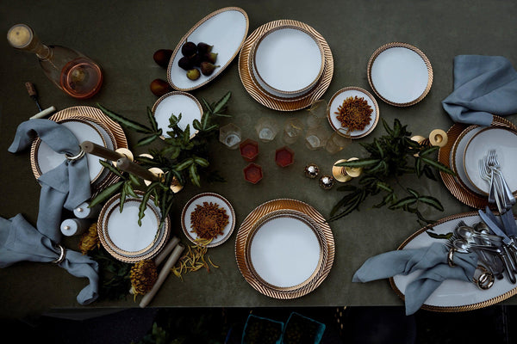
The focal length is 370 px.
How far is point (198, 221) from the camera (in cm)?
110.5
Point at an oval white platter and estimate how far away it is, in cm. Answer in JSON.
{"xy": [214, 35], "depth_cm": 119.8}
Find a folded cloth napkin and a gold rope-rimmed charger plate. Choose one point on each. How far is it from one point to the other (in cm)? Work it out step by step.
Folded cloth napkin: pixel (415, 263), depth ≈ 106.2 cm
Gold rope-rimmed charger plate: pixel (284, 211), depth ≈ 108.6 cm
Gap across the image ≈ 39.7 cm
Depth gap = 108.6 - 106.2 = 2.4 cm
Total distance = √(gap across the image² + depth gap²) = √(39.7² + 2.4²) = 39.8 cm
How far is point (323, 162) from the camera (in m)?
1.15
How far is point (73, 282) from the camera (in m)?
1.13
